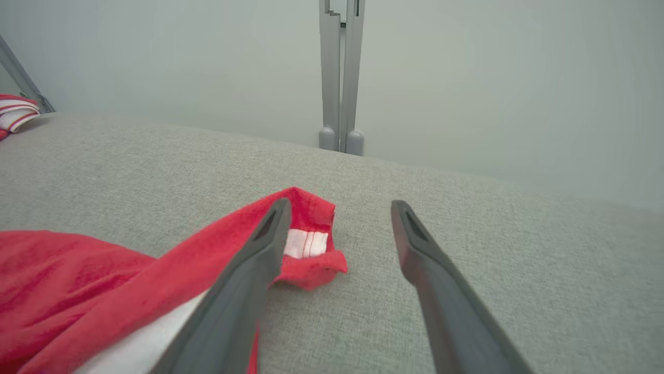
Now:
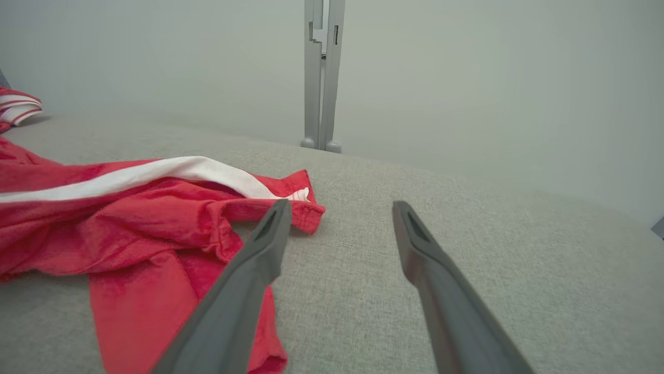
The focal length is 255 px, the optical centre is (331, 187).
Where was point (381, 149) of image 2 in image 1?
[410, 138]
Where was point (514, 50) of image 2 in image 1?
[589, 13]
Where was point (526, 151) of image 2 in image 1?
[593, 141]
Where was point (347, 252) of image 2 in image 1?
[354, 322]
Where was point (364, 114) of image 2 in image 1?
[391, 97]
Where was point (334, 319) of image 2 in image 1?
out of view
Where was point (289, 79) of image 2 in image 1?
[304, 60]
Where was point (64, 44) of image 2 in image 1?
[73, 32]
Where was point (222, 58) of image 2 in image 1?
[230, 39]
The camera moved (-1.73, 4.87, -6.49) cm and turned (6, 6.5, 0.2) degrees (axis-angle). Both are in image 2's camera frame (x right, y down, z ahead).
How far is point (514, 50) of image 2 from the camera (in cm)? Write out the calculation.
Same point in image 1: (589, 13)
Lens distortion: too large to triangulate
Depth ~ 48.5 cm
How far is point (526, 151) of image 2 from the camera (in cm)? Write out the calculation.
Same point in image 1: (593, 141)
Lens distortion: too large to triangulate
Depth ~ 59.6 cm
